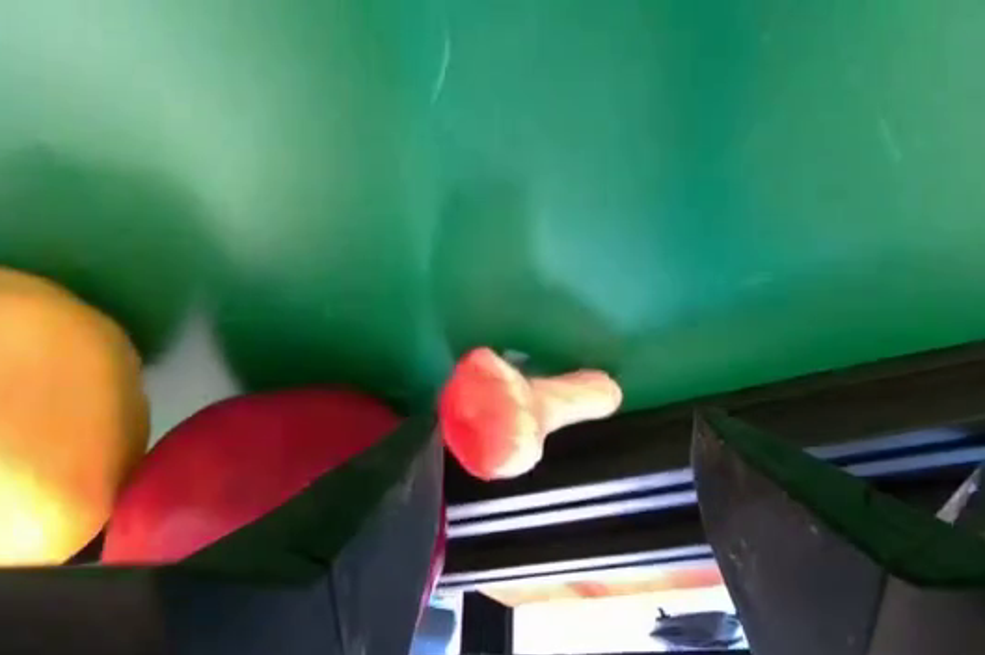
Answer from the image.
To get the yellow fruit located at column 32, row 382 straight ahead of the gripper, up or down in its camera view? up
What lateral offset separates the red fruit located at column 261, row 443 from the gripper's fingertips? left by 0.057 m
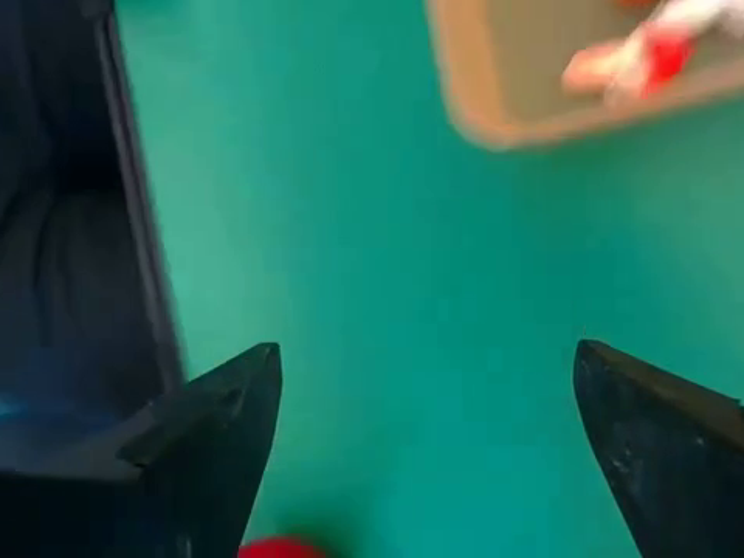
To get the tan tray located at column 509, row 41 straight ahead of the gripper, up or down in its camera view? up
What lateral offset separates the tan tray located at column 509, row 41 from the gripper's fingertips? right by 0.043 m
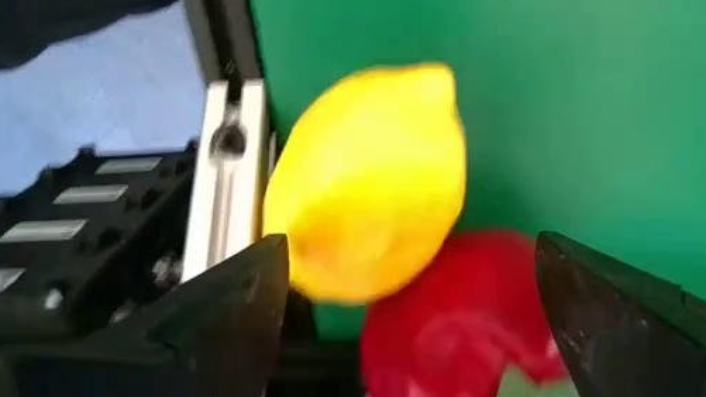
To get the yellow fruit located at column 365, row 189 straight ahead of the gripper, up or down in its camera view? up
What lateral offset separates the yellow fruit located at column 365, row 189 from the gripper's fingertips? left by 0.013 m
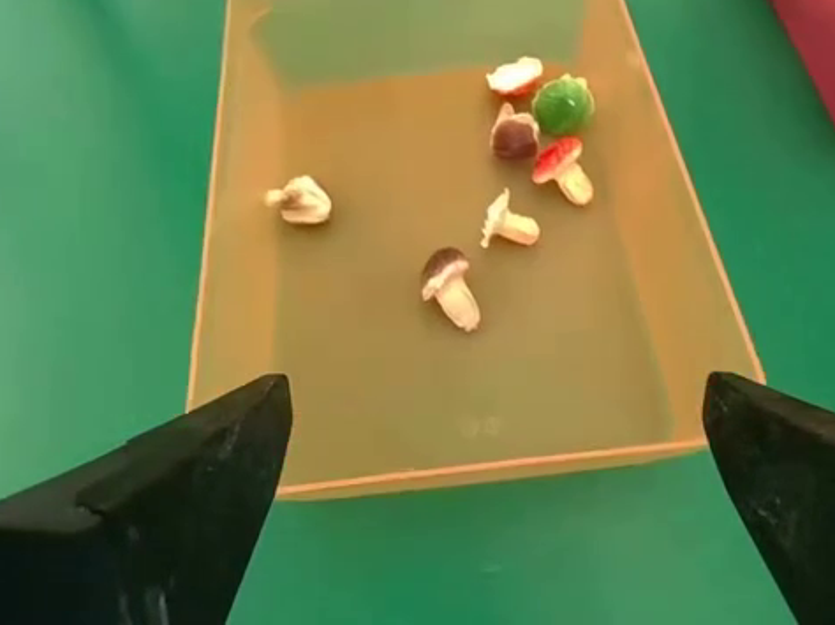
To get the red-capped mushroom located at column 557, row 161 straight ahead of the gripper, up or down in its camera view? up
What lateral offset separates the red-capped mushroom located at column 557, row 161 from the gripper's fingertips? right by 0.047 m
